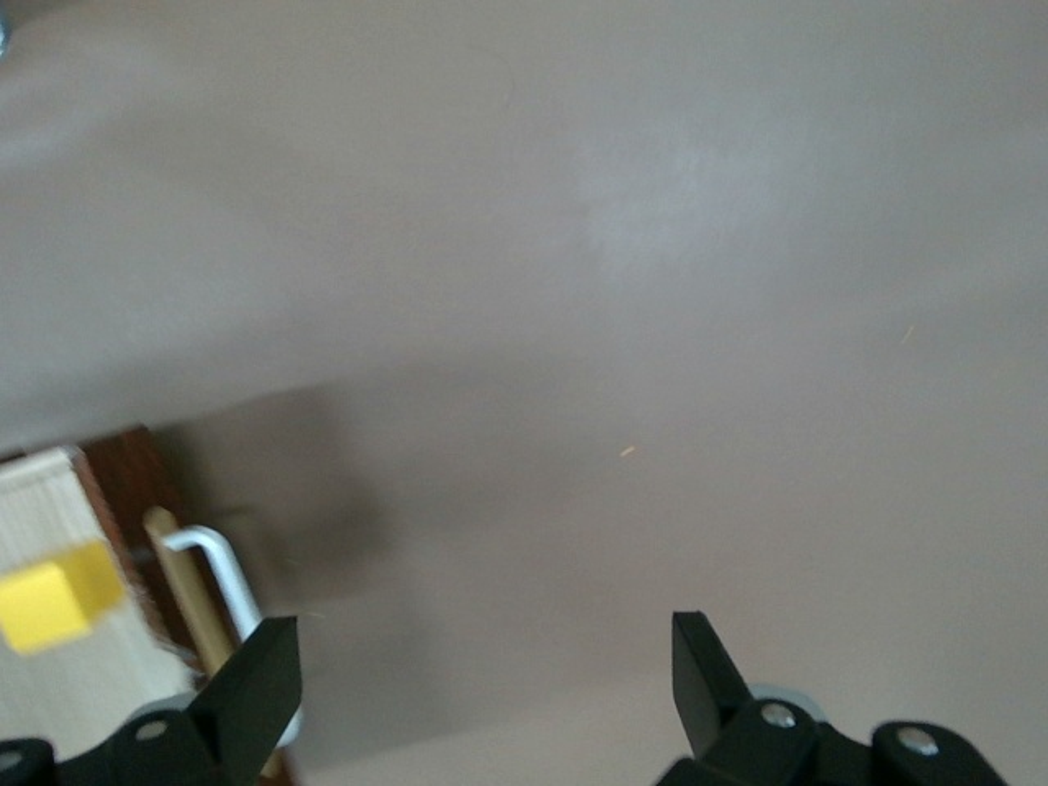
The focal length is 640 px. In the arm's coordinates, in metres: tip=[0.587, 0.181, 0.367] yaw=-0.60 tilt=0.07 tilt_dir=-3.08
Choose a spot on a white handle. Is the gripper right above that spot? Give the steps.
White handle: pixel (223, 564)
Where the gripper would land: (536, 395)
Gap right in the image ≈ -0.209 m
Gap up in the image ≈ -0.095 m
Image right, in the arm's axes = (cos(yaw), sin(yaw)) = (cos(-0.60), sin(-0.60)) = (0.825, -0.565)
Image up, in the arm's axes = (-sin(yaw), cos(yaw)) = (0.565, 0.825)
Move = gap right × image right + gap up × image up = -0.209 × (0.825, -0.565) + (-0.095) × (0.565, 0.825) = (-0.226, 0.040) m
Goal = tip + move = (0.587, 0.181) + (-0.226, 0.040) = (0.361, 0.221) m
Distance to move = √((-0.226)² + 0.040²) = 0.230 m
Lined up (within 0.02 m)? 0.230 ≥ 0.02, so no
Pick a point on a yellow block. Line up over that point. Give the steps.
Yellow block: pixel (53, 601)
Where the gripper would land: (536, 395)
Gap right in the image ≈ -0.306 m
Gap up in the image ≈ -0.109 m
Image right, in the arm's axes = (cos(yaw), sin(yaw)) = (cos(-0.60), sin(-0.60)) = (0.825, -0.565)
Image up, in the arm's axes = (-sin(yaw), cos(yaw)) = (0.565, 0.825)
Move = gap right × image right + gap up × image up = -0.306 × (0.825, -0.565) + (-0.109) × (0.565, 0.825) = (-0.314, 0.083) m
Goal = tip + move = (0.587, 0.181) + (-0.314, 0.083) = (0.273, 0.264) m
Distance to move = √((-0.314)² + 0.083²) = 0.325 m
Lined up before moving (within 0.02 m)? 0.325 ≥ 0.02, so no
